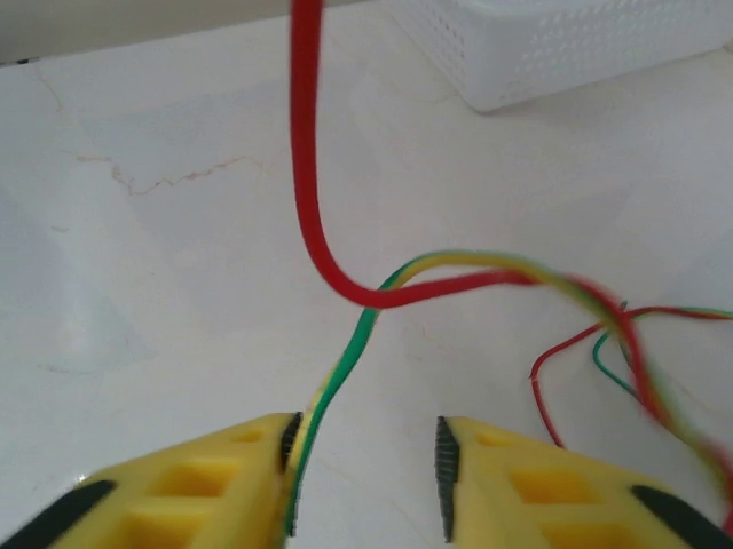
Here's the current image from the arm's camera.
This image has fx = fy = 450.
I want to know how far point (220, 296) is from the basket seen at (550, 46). (Unit: m) Reply in plain English.
Taking depth into account, point (220, 296) and the basket seen at (550, 46) are 0.276 m apart.
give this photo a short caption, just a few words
yellow gripper above colored wires
Please determine how far apart point (135, 323) and point (259, 168) are. (Unit: m) Reply in plain English.
The real-world distance between point (135, 323) and point (259, 168) is approximately 0.140 m.
depth of point (34, 291)
(Unit: m) Reply in plain English.
Measured from the camera, point (34, 291) is 0.274 m away.
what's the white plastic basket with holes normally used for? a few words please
storing or carrying small items
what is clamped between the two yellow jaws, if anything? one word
nothing
